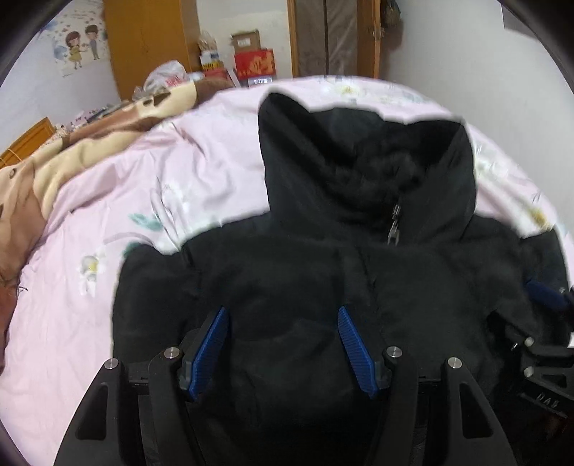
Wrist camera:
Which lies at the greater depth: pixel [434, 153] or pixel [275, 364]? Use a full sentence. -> Of pixel [434, 153] and pixel [275, 364], the camera is farther from pixel [434, 153].
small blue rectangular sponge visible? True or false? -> False
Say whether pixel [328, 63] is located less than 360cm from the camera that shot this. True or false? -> True
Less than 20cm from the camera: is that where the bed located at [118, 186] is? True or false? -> False
